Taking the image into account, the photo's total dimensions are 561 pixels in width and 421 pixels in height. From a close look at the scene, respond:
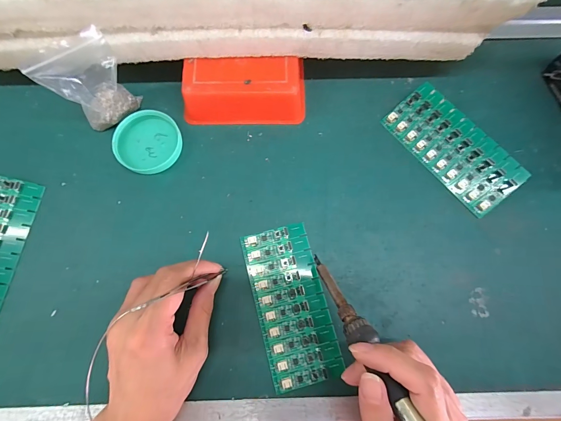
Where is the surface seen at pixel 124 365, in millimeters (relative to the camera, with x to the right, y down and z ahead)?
(-105, 105, 194)

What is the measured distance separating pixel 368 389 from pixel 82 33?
0.342 meters

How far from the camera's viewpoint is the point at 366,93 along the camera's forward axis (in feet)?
1.062

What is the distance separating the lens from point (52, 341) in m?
0.257

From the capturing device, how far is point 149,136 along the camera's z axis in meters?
0.304

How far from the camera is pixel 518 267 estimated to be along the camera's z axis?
27.5 centimetres

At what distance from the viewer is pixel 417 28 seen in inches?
10.23

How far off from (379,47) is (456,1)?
65mm

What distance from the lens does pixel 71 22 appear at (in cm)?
24.7

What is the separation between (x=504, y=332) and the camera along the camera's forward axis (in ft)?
0.860

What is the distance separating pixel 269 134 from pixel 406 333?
0.776 feet

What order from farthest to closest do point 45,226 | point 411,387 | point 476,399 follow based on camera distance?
1. point 45,226
2. point 476,399
3. point 411,387

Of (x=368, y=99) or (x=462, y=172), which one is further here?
(x=368, y=99)

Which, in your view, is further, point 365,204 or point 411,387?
point 365,204

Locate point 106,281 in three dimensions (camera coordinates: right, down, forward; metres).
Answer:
(-0.164, 0.067, 0.271)

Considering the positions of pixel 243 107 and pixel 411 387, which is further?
pixel 243 107

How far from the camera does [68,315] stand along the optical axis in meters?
0.263

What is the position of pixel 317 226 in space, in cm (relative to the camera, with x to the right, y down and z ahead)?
(3.7, 1.6, 28.4)

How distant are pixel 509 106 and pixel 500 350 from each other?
0.256 metres

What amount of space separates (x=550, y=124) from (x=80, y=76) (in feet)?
1.581

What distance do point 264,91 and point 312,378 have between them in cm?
26.7

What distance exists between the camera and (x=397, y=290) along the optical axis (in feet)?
0.876

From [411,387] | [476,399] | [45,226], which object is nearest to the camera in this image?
[411,387]
